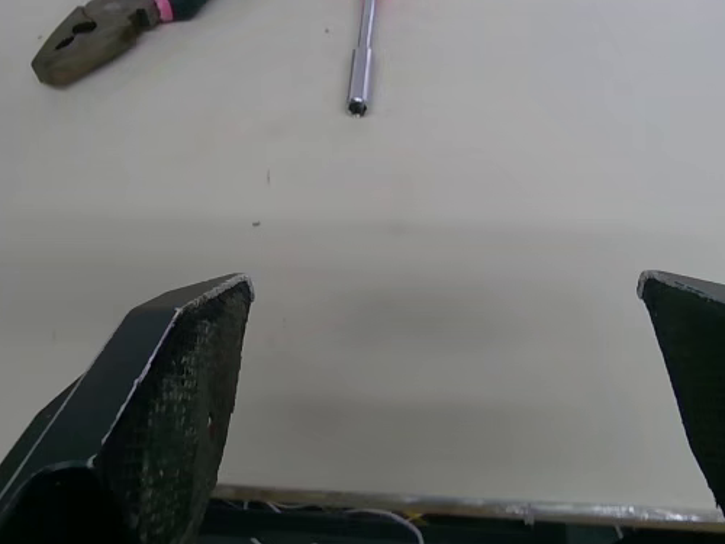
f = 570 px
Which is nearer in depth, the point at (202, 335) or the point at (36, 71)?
the point at (202, 335)
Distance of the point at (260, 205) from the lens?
approximately 190 mm
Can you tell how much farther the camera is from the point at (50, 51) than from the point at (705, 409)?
approximately 152 mm
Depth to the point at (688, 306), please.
approximately 85 mm
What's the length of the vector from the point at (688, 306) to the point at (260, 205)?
approximately 137 mm
